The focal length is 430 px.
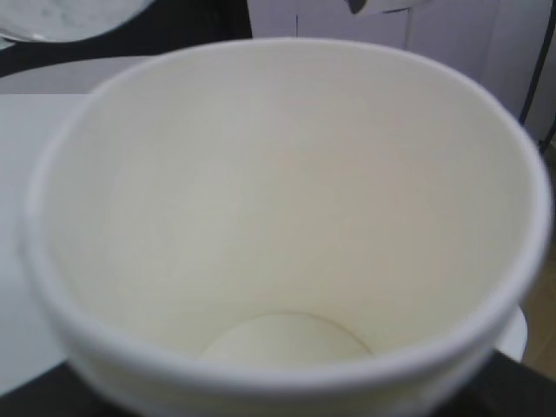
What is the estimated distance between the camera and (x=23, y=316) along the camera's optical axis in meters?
0.263

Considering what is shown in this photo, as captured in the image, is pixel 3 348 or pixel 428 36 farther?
pixel 428 36

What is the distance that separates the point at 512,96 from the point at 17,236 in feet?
5.915

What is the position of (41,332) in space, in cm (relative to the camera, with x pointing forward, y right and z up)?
(25.3, -13.9, -8.1)

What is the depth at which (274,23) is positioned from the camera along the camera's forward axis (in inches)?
55.60

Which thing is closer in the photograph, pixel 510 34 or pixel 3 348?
pixel 3 348

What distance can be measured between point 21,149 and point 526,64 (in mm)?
1661

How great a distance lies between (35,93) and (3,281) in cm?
41.7

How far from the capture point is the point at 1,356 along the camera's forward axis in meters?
0.239

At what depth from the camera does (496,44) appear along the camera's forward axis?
1.517 m

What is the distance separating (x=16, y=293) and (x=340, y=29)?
138.9cm

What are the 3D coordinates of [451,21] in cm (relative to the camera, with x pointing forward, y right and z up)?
(147.1, 59.1, 59.1)

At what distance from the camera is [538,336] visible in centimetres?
106.9

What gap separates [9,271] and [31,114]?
29.3 cm

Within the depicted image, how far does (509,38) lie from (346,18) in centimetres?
57.6

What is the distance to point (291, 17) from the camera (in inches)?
55.27

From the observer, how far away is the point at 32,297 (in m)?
0.276

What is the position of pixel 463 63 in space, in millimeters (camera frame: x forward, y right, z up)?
(1598, 687, 484)

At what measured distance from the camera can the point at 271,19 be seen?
140.0cm

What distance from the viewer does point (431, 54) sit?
61.44 inches
